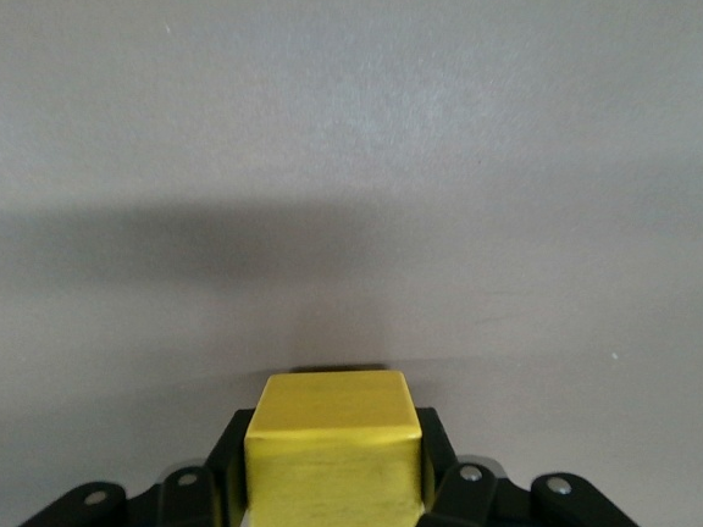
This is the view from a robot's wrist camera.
Distance of point (333, 62) relative to point (100, 275)? In centimetres, please.
11.1 centimetres or so.
Quick one: depth of point (333, 62)? In centimetres, please.
That's 16.2 centimetres.
Tell me the distance between point (261, 501) and point (461, 118). In centimetres, please.
It comes to 14.0 centimetres.
Point (84, 216) is less than 12 centimetres from camera, true? Answer yes or no.
No
How far does the camera sit from point (100, 275)? In centimetres, please.
17.0 centimetres or so.
